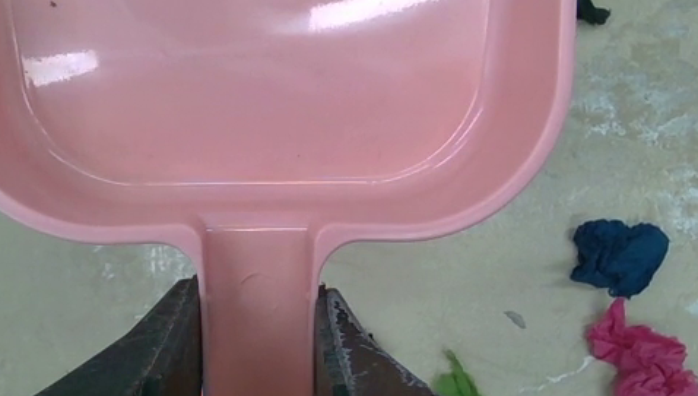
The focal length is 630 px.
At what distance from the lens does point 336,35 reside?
6.07 inches

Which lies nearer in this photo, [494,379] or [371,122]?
[371,122]

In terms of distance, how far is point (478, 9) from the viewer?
0.514 feet

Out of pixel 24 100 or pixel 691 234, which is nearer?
pixel 24 100

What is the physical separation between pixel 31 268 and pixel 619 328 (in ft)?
1.232

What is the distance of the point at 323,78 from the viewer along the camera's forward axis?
0.156 metres

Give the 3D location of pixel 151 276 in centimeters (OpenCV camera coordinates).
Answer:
(-13.2, 5.2, 40.6)

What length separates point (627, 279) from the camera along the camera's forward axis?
0.378 meters

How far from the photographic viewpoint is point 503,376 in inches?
15.18

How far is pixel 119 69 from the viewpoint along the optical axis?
150 mm

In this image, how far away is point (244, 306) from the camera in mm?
134

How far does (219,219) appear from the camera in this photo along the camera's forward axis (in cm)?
13.8

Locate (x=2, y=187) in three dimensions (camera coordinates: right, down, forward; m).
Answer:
(-0.074, -0.002, 0.127)

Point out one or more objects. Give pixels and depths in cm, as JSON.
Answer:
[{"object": "magenta scrap", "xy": [646, 364], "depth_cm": 36.5}, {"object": "pink dustpan", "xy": [235, 28], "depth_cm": 15.2}, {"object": "dark blue scrap", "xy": [619, 254], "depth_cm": 37.7}]

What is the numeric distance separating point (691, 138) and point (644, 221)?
59mm

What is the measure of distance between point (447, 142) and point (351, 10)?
1.59 inches

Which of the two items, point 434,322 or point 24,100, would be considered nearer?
point 24,100

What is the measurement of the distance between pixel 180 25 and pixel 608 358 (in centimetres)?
32.9
